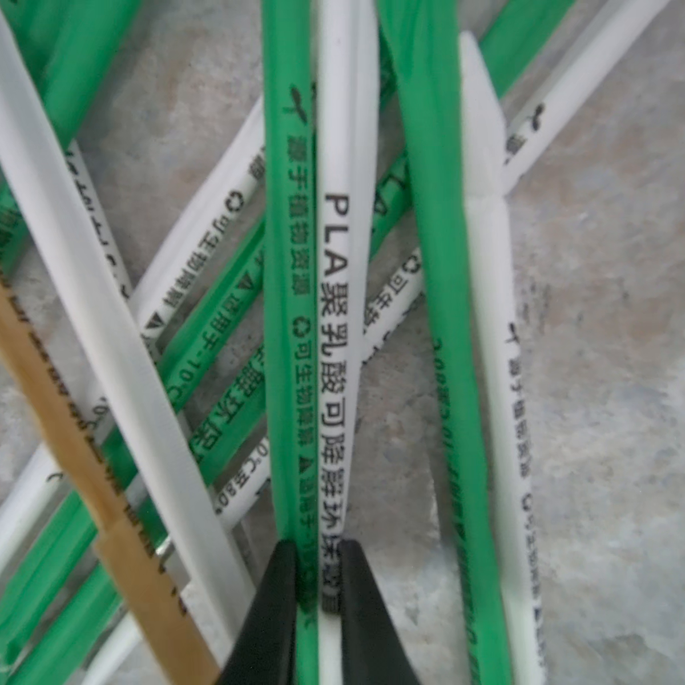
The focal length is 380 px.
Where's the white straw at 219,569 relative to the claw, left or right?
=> left
